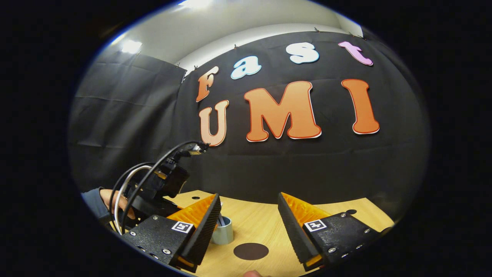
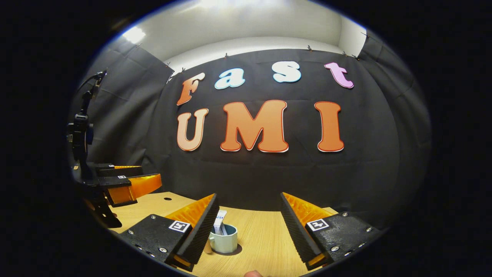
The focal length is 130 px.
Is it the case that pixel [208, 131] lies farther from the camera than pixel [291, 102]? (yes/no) Yes
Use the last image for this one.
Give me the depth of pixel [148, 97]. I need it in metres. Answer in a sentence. I'd say 0.790m.
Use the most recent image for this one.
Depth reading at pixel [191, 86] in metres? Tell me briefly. Roughly 0.894m from the viewpoint.
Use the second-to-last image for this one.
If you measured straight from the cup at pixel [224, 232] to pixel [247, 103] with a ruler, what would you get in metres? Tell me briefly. Best guess: 0.670m.
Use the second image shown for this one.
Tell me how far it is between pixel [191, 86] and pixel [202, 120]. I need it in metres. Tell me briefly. About 0.453m.
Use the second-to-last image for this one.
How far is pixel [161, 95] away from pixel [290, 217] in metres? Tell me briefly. Best guess: 1.288m.
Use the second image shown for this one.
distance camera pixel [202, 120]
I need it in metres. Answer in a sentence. It's about 0.761m away.
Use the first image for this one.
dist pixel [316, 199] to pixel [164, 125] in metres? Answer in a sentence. It's about 1.260m.
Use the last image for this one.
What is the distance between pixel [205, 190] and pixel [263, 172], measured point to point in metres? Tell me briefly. Approximately 0.383m.
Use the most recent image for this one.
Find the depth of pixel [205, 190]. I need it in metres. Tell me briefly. About 0.671m.
